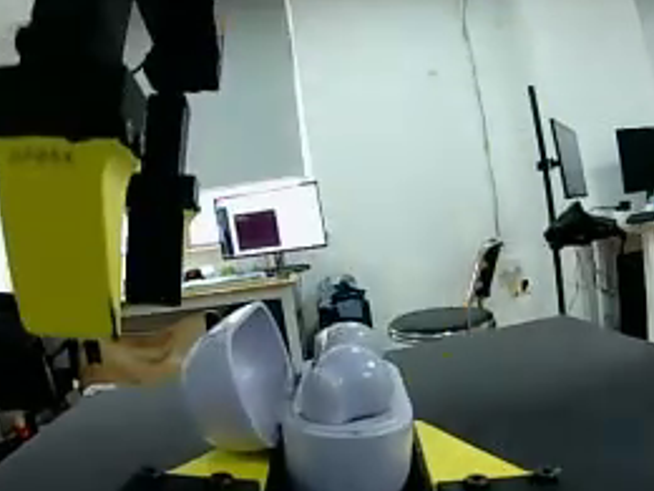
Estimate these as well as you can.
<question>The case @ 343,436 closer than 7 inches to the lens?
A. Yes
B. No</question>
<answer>A. Yes</answer>
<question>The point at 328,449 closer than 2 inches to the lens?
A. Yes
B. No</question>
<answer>B. No</answer>
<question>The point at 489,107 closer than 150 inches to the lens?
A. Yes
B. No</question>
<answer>A. Yes</answer>
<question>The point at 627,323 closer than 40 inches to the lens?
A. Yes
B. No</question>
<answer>B. No</answer>
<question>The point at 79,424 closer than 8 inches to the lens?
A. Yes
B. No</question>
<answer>B. No</answer>
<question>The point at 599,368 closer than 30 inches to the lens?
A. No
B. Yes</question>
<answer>B. Yes</answer>
